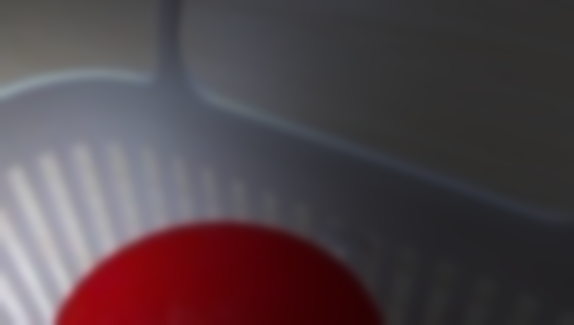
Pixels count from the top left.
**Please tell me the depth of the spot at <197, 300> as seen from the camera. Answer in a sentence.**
The distance from the camera to the spot at <197, 300> is 9.1 centimeters.

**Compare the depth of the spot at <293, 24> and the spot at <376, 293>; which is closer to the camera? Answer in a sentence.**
Measured from the camera, the closer of the spot at <293, 24> and the spot at <376, 293> is the spot at <376, 293>.

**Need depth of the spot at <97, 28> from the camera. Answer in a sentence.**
The z-distance from the camera to the spot at <97, 28> is 35.1 centimeters.

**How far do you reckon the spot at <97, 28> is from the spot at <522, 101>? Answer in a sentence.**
The spot at <522, 101> lies at a distance from the spot at <97, 28> of about 19.7 centimeters.

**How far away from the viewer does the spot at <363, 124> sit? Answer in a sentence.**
The distance between the lens and the spot at <363, 124> is 29.8 centimeters.

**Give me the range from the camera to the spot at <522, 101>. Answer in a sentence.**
The distance from the camera to the spot at <522, 101> is 30.7 centimeters.

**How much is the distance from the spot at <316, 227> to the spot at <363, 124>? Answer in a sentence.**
As the crow flies, the spot at <316, 227> to the spot at <363, 124> is 14.7 centimeters.

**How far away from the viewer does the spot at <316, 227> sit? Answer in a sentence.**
Looking through the camera, the spot at <316, 227> is about 15.6 centimeters away.

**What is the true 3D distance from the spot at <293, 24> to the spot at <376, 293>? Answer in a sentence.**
The direct distance between the spot at <293, 24> and the spot at <376, 293> works out to 21.3 centimeters.

